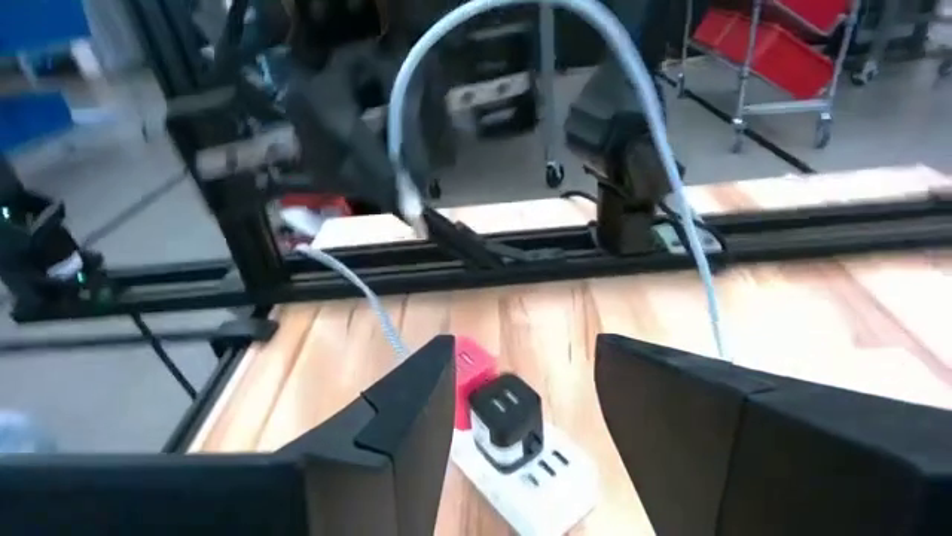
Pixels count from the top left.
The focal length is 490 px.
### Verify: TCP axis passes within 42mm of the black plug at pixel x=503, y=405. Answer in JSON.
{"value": false}

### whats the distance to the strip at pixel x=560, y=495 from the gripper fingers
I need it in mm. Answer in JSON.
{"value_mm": 177}

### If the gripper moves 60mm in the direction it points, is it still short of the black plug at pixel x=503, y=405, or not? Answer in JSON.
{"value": true}

